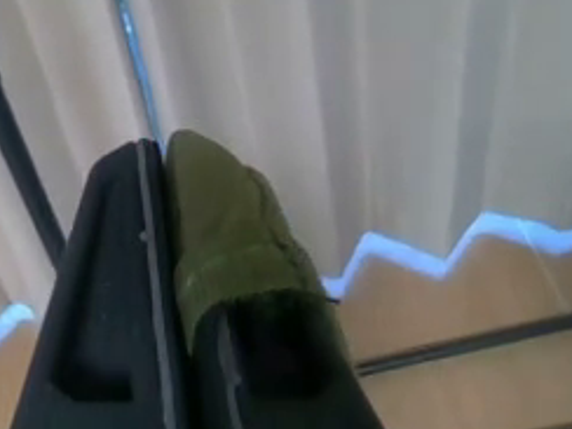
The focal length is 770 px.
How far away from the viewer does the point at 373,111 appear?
1.073 meters

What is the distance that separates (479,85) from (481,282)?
0.367 meters

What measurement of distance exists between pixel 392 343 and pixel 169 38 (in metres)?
0.614

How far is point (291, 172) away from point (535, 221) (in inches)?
17.04

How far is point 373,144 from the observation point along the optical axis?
1121 mm

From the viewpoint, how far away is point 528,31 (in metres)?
1.034

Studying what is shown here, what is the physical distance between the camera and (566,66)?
3.502 ft

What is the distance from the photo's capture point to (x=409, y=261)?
1308 millimetres

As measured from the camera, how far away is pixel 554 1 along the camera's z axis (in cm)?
99.8

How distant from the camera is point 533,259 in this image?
130.7cm

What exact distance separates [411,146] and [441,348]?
314mm

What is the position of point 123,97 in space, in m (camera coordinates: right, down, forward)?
(-0.194, -0.142, 0.897)

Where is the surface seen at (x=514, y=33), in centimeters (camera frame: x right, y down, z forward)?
(27.1, -22.5, 103.3)

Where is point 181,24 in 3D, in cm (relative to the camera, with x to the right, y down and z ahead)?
(-11.9, -21.8, 86.7)

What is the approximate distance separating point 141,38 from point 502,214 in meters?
0.700

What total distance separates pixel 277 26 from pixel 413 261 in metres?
0.544

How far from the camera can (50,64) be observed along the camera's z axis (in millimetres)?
899

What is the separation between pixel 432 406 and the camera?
1.168m
